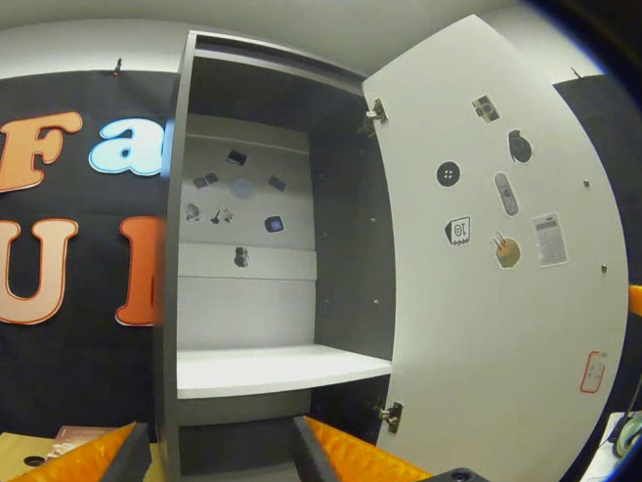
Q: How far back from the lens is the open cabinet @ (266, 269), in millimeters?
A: Approximately 702 mm.
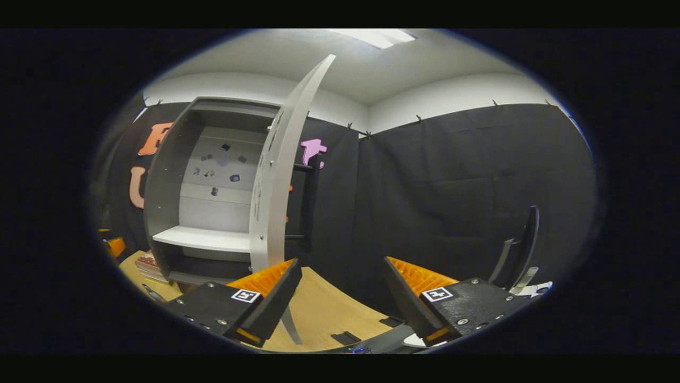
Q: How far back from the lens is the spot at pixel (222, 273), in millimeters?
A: Approximately 558 mm.
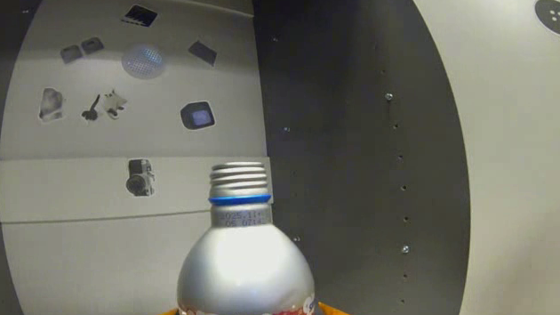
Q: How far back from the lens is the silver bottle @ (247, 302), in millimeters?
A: Approximately 92 mm.
